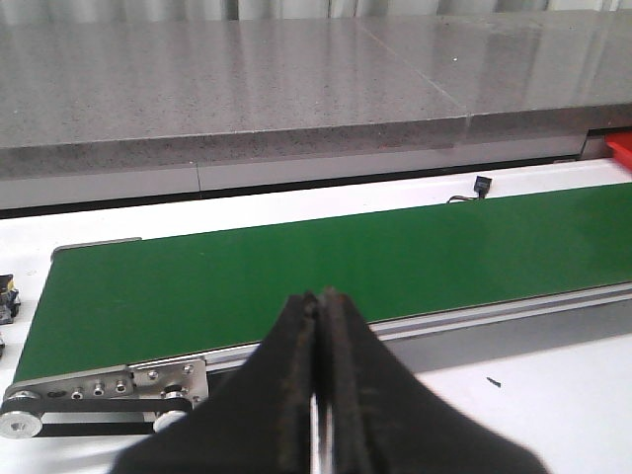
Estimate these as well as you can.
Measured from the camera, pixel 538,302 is 40.9 cm away.
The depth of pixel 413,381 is 7.8 cm.
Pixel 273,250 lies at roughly 45.7 cm from the camera.
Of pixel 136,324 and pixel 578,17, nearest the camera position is pixel 136,324.
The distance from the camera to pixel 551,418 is 39.2 cm.
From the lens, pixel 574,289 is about 41.6 cm away.
